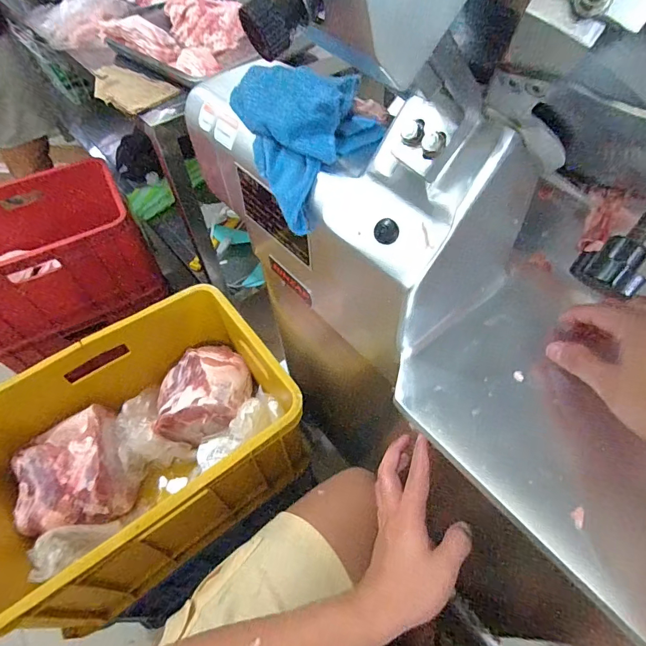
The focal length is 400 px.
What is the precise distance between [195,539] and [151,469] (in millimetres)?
192

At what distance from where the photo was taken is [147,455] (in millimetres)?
799

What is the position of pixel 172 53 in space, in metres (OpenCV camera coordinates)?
(-0.316, -0.568, 0.845)

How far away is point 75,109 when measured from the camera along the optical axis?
1.967m

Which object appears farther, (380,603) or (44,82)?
(44,82)

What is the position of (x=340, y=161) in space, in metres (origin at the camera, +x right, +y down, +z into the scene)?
(0.016, -0.149, 0.369)

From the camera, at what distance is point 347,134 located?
36.4cm

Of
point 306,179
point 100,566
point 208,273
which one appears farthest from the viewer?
point 208,273

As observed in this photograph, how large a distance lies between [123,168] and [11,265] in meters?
0.711

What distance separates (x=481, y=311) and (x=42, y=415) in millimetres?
785

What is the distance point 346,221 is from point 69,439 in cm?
68.4

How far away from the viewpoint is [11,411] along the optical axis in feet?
2.305

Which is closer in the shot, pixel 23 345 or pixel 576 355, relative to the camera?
pixel 576 355

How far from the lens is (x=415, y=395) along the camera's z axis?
351 millimetres

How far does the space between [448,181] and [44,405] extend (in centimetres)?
79.3

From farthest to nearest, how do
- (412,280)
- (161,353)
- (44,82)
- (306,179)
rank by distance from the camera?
(44,82) > (161,353) > (306,179) > (412,280)

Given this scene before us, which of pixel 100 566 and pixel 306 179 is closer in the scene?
pixel 306 179

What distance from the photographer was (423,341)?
374mm

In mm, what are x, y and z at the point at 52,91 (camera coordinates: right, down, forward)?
(-1256, -1075, 1861)

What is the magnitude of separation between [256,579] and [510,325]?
0.410 m

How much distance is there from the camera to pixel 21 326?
111.5 centimetres

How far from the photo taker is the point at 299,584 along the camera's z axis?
474 mm

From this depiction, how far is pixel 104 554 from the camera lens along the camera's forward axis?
533mm
